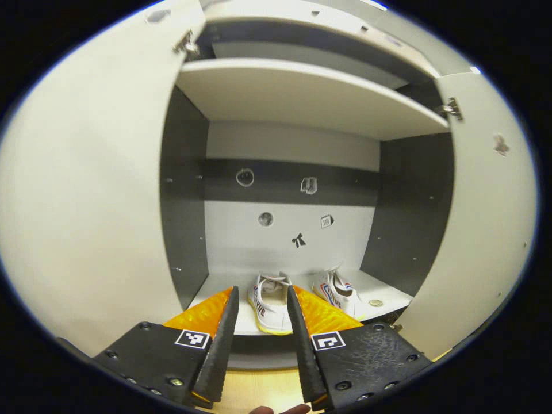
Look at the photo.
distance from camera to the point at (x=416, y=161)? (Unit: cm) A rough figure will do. About 31 cm
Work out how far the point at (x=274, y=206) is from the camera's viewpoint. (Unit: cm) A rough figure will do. About 45 cm
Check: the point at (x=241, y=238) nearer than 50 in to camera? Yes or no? Yes
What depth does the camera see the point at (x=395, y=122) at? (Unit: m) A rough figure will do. About 0.27 m
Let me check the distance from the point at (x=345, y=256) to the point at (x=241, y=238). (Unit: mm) About 313 mm
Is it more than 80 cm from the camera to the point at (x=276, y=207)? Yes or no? No
